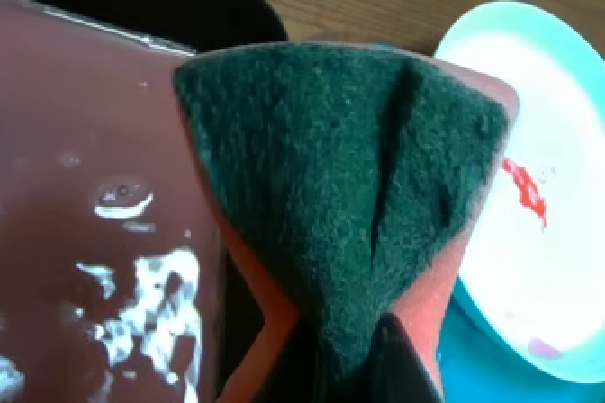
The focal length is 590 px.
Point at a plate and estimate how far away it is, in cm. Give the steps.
Pixel: (564, 272)
Edges: (541, 9), (572, 380)
Size in the image = sqrt((572 - 541)**2 + (380 - 9)**2) = 372 px
Physical size ~ 18.7 cm
Depth = focal length * physical size / size in the image = 590 * 18.7 / 372 = 29.7 cm
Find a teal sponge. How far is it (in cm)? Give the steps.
Pixel: (348, 141)
Edges: (241, 237), (464, 85)
Size in the image = sqrt((464 - 241)**2 + (237 - 85)**2) = 270 px
Physical size ~ 4.2 cm
Depth = focal length * physical size / size in the image = 590 * 4.2 / 270 = 9.2 cm
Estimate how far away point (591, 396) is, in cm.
27.8
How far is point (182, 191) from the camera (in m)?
0.204
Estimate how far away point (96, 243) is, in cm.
18.2
